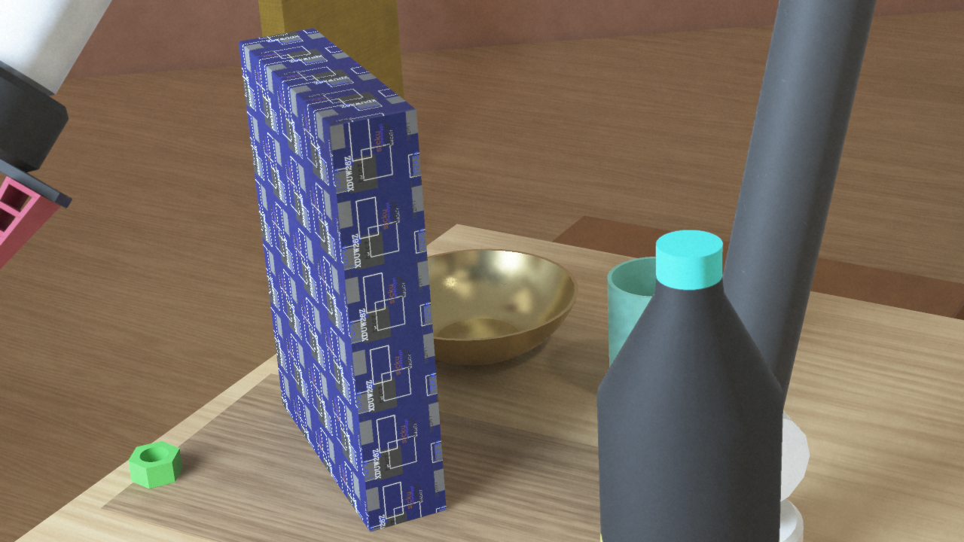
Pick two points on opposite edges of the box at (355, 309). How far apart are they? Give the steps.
Physical size ≈ 33.5 cm
Edge pixels: (322, 35), (382, 527)
Size in pixels = √((382 − 322)² + (527 − 35)²) = 496 px
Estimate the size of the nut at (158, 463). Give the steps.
Physical size ≈ 3.6 cm
Edge pixels: (129, 469), (180, 460)
Size in pixels = √((180 − 129)² + (469 − 460)²) = 52 px
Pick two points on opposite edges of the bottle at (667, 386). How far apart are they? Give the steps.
Physical size ≈ 8.4 cm
Edge pixels: (599, 386), (779, 386)
Size in pixels = 779 − 599 = 180 px
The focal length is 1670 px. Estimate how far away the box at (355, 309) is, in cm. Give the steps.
Distance from the camera = focal length × physical size / size in pixels = 1670 × 33.5 / 496 = 112.8 cm
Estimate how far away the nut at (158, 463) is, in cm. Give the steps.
Distance from the camera = focal length × physical size / size in pixels = 1670 × 3.6 / 52 = 115.6 cm
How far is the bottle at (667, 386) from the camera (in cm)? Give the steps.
Distance from the camera = focal length × physical size / size in pixels = 1670 × 8.4 / 180 = 77.9 cm
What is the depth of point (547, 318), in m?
1.353
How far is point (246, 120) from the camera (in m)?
4.219
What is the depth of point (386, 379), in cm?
107.2
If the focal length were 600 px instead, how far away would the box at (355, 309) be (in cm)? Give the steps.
Distance from the camera = focal length × physical size / size in pixels = 600 × 33.5 / 496 = 40.5 cm
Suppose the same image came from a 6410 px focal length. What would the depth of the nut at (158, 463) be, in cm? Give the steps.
Distance from the camera = focal length × physical size / size in pixels = 6410 × 3.6 / 52 = 443.8 cm
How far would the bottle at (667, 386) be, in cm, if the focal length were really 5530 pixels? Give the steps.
Distance from the camera = focal length × physical size / size in pixels = 5530 × 8.4 / 180 = 258.1 cm
